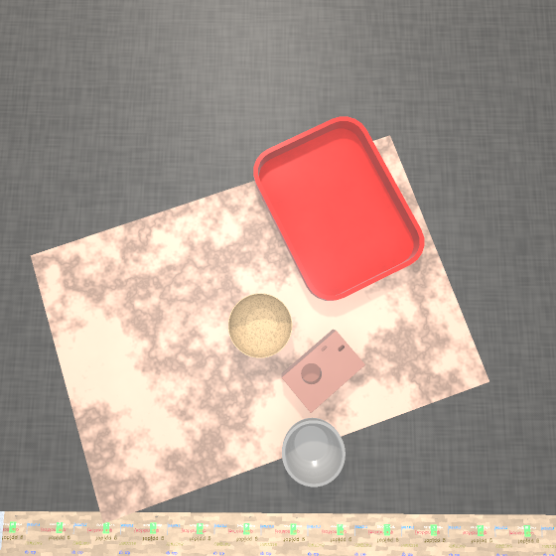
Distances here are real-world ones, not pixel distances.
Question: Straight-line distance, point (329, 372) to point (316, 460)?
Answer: ~141 millimeters.

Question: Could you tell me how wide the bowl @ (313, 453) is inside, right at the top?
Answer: ~84 millimeters.

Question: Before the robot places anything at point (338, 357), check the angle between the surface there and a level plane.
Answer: ~0 deg.

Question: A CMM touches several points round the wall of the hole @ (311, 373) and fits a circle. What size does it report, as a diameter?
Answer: ~32 millimeters.

